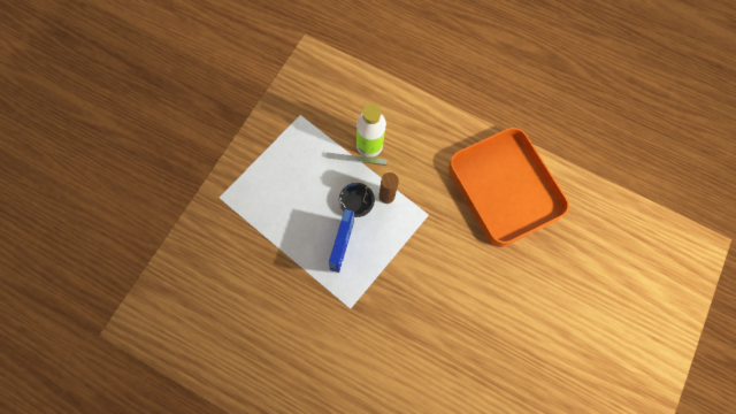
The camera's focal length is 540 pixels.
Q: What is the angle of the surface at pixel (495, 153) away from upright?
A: Approximately 90°
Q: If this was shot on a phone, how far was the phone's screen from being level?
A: Approximately 18°
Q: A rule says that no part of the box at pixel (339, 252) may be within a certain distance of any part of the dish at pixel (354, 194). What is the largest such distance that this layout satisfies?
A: Approximately 0.006 meters
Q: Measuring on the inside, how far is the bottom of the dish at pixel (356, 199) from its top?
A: Approximately 0.014 meters
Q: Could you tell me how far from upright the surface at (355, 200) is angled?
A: Approximately 90°
